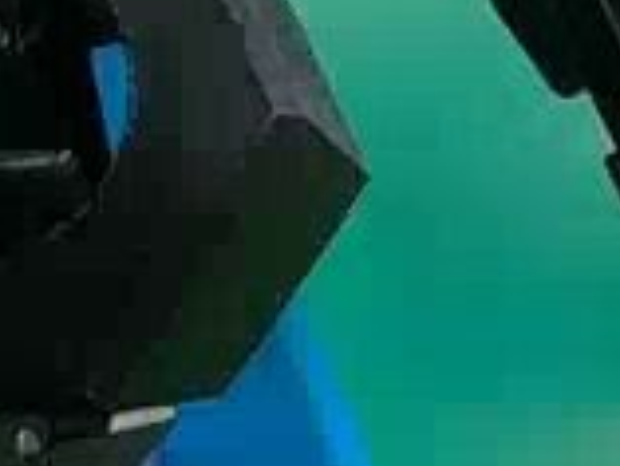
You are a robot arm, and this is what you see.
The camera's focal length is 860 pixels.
**Question:** What is the distance between the camera and the surface at 365,373? Round it. Don't use digits.
**Answer:** fifty-seven centimetres

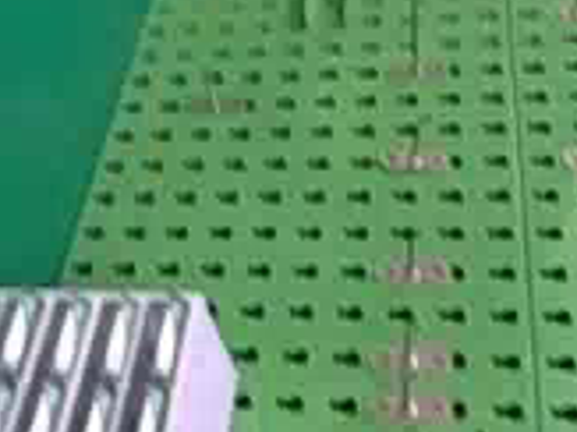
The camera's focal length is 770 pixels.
**Question:** What is the distance between the camera and the surface at 561,345? Round it. Don't use digits.
**Answer:** seventy-one centimetres

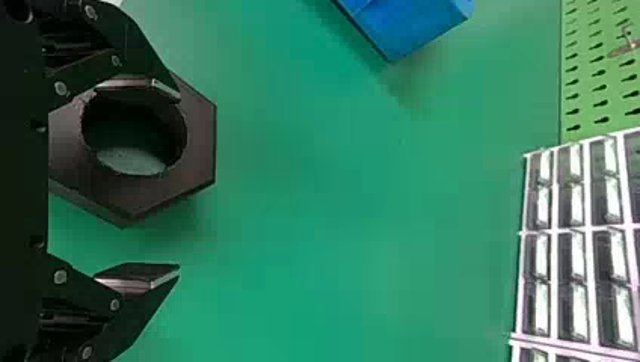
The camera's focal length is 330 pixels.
**Question:** What is the distance between the camera and the surface at 154,133? Round it. Don't use digits.
**Answer:** twenty-two centimetres

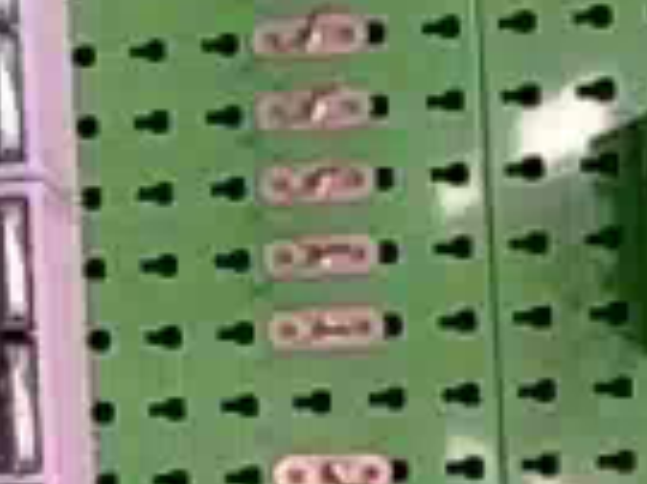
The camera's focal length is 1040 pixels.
**Question:** What is the distance between the camera and the surface at 625,88? Round it. Don't use digits.
**Answer:** seventy-five centimetres

